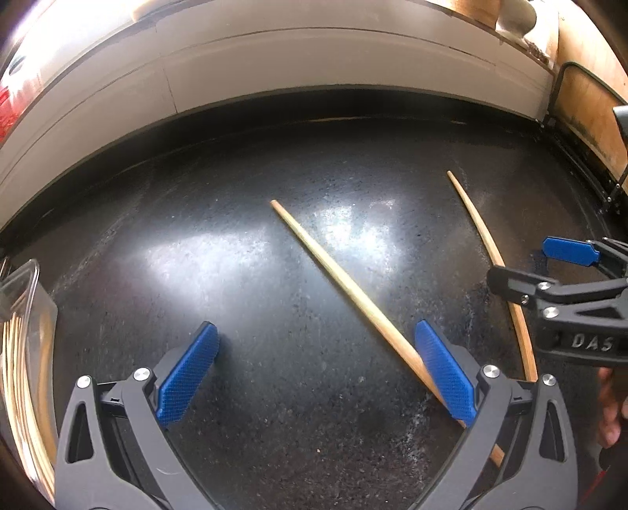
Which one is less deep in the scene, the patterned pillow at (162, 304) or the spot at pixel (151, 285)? This photo doesn't show any patterned pillow.
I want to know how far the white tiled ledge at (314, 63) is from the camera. 204 millimetres
